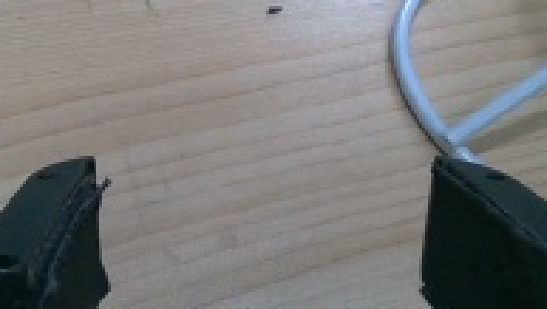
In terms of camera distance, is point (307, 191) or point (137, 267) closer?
point (137, 267)

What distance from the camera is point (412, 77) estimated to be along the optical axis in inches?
8.22

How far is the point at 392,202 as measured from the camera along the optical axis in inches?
7.26

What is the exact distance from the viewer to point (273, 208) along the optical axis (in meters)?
0.178

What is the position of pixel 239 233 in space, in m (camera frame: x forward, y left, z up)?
(0.171, 0.010, -0.022)

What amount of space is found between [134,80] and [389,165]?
86 millimetres

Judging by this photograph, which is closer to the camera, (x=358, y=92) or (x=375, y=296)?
(x=375, y=296)

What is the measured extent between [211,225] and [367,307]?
0.154 feet

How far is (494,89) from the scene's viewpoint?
219mm

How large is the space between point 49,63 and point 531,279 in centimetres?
16.7

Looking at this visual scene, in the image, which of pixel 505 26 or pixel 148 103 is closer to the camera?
pixel 148 103

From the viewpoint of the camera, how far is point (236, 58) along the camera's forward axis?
8.33 inches

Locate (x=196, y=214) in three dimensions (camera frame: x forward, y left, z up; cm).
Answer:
(17.3, 2.2, -1.7)

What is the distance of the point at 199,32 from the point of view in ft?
0.711

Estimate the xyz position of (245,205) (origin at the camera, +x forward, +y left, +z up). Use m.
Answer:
(0.177, 0.009, -0.015)

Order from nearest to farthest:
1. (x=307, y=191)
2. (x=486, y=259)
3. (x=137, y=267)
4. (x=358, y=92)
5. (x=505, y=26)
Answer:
1. (x=486, y=259)
2. (x=137, y=267)
3. (x=307, y=191)
4. (x=358, y=92)
5. (x=505, y=26)

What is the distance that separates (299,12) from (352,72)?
3.3cm

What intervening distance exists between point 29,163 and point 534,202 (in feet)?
0.453

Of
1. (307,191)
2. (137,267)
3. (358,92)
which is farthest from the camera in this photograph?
(358,92)

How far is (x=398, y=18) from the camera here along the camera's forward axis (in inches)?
9.01

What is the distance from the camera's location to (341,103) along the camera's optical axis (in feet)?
0.673

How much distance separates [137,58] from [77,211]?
129mm

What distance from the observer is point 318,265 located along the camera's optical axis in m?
0.169
